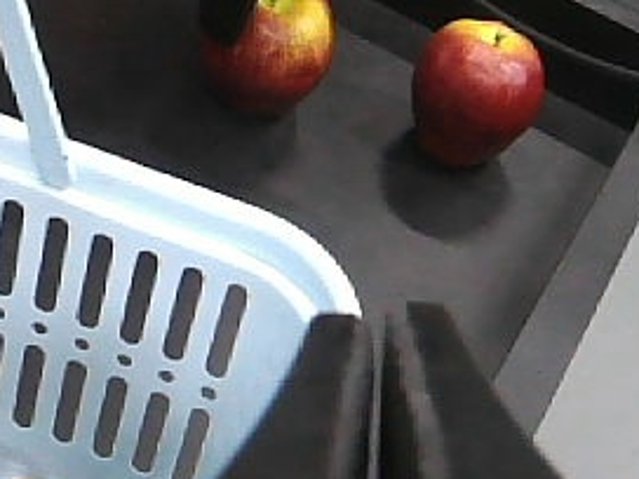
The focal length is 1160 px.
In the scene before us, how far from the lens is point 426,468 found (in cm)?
8.9

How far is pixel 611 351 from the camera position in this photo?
171.9 centimetres

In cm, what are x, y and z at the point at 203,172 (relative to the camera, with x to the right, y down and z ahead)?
(-6.4, -3.6, 63.7)

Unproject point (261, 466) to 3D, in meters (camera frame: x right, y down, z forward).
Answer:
(-0.004, 0.016, 0.090)

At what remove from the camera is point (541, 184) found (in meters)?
0.699

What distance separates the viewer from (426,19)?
78.4cm

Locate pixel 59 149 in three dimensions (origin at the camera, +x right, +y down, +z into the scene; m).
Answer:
(-0.087, -0.030, 0.394)

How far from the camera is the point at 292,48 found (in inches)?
24.53

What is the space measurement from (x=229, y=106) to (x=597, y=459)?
1.045m

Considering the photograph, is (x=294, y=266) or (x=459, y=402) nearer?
(x=459, y=402)

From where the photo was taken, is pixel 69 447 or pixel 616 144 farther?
pixel 616 144

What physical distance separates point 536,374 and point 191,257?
162 mm

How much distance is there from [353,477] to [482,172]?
61.5 cm

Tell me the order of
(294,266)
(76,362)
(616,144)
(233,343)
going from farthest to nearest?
(616,144)
(76,362)
(233,343)
(294,266)

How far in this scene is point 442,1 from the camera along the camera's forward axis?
0.770m

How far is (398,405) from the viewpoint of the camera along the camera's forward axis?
0.100 metres

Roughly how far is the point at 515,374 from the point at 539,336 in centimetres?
2.6

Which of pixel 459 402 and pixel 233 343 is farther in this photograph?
pixel 233 343

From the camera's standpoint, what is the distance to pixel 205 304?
420mm

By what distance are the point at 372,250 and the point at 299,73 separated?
0.103 metres

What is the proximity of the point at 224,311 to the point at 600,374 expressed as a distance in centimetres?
133.5

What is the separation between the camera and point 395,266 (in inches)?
24.53

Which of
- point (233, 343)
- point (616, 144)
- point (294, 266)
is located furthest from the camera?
point (616, 144)
